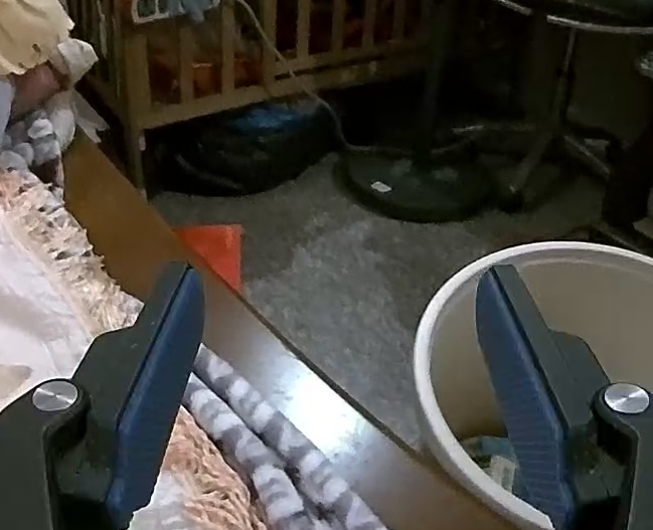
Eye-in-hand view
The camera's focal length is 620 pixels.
Q1. Quick one: depth of the spot at pixel x=366, y=466?
(A) 8 centimetres (B) 17 centimetres (C) 32 centimetres
A1. C

Q2. What's the distance from my viewpoint to the spot at pixel x=330, y=320?
(A) 531 centimetres (B) 108 centimetres (C) 312 centimetres (D) 183 centimetres
A2. B

Q3. how far apart the spot at pixel x=366, y=466 and the spot at pixel x=330, y=320
(A) 75 centimetres (B) 41 centimetres
A3. A

Q4. The spot at pixel x=182, y=101 is further than the spot at pixel x=463, y=397 by how much?
(A) 36 centimetres (B) 61 centimetres (C) 21 centimetres
A4. B

